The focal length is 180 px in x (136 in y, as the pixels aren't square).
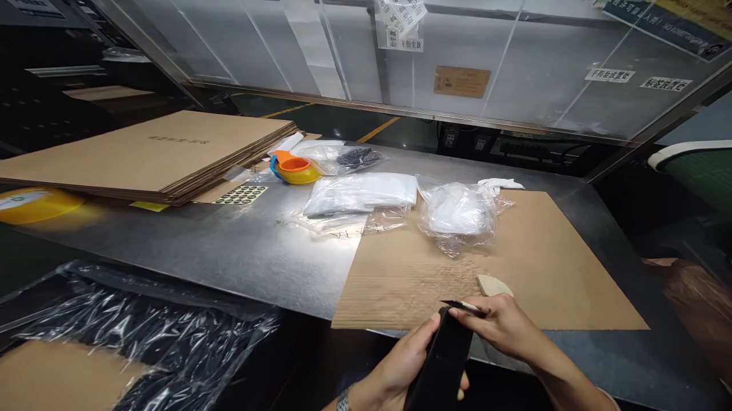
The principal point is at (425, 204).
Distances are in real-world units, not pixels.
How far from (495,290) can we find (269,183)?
27.42 inches

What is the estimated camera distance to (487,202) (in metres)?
0.470

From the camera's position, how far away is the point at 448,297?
1.103ft

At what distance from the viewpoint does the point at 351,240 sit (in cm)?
41.2

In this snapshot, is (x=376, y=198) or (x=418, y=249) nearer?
(x=418, y=249)

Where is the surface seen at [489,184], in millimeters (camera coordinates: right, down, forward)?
(203, -86, 576)

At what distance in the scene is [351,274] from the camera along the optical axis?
35.5 cm

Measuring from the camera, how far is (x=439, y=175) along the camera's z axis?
614 mm

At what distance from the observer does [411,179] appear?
538 mm

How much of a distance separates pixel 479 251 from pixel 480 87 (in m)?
0.581

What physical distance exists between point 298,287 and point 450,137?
924 mm

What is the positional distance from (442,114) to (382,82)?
21.1cm

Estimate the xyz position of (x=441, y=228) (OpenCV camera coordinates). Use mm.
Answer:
(37, 70, 412)

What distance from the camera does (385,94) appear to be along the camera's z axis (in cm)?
56.7

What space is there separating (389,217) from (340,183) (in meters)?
0.186

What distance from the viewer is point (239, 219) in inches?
17.33

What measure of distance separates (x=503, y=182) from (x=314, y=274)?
0.599 m

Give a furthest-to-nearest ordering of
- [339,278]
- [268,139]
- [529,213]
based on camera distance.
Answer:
[268,139] → [529,213] → [339,278]

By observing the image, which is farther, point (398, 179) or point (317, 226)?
point (398, 179)

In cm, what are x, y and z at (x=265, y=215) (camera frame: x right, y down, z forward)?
(-39.8, 3.3, 45.2)

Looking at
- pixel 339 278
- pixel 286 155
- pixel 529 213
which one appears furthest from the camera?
pixel 286 155

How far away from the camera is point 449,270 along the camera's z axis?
1.223 ft

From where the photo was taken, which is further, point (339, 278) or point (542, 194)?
point (542, 194)
